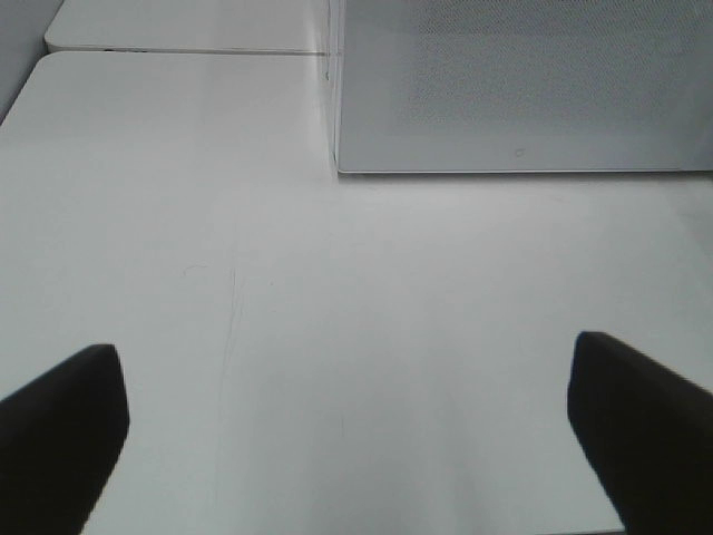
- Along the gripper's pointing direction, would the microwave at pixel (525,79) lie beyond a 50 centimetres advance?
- Nope
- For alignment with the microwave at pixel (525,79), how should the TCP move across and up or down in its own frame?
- 14.5 centimetres right, 3.7 centimetres up
